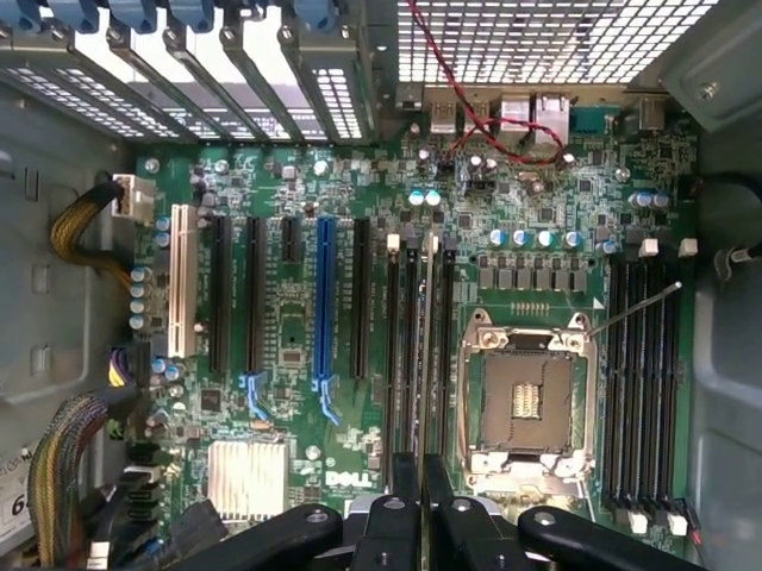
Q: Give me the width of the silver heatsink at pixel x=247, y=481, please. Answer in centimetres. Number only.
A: 4.5
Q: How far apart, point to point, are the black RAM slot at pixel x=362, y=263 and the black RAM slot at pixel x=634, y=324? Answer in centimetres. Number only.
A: 15.5
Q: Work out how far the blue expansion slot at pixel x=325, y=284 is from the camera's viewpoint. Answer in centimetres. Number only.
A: 26.4
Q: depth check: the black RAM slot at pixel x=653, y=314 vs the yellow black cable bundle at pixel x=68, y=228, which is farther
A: black RAM slot
